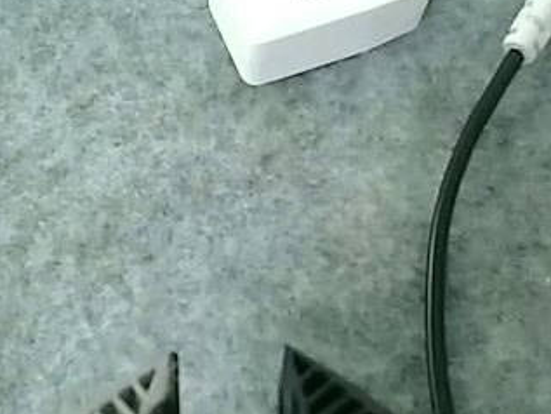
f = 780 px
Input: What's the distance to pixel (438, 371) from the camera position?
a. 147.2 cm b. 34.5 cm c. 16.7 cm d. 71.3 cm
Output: c. 16.7 cm
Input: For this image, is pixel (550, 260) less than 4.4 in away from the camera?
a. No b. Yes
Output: a. No
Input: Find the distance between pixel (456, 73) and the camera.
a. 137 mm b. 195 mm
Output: b. 195 mm
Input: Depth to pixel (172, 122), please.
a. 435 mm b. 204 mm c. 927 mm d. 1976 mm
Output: b. 204 mm
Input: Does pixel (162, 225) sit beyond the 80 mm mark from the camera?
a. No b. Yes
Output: b. Yes
